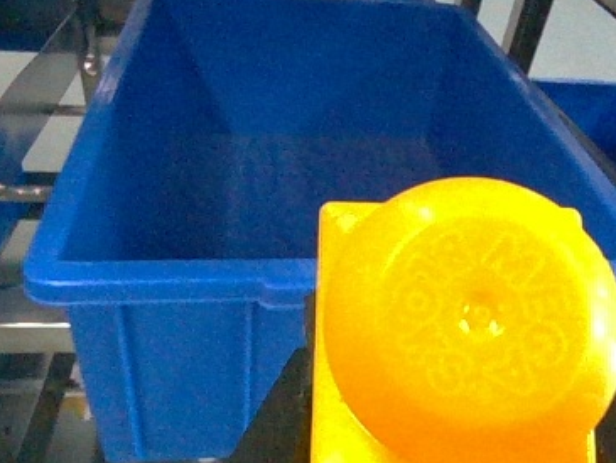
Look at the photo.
Does the yellow brick at [468, 396] lie beyond 3 centimeters of the camera? Format: JSON
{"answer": true}

Does the spot at pixel [363, 269] lie beyond 20 centimeters of the camera? Format: JSON
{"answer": false}

Does the spot at pixel [395, 252] lie beyond 9 centimeters of the camera? Format: JSON
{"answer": false}

Does the spot at pixel [188, 375] lie beyond 20 centimeters of the camera? Format: JSON
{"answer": true}

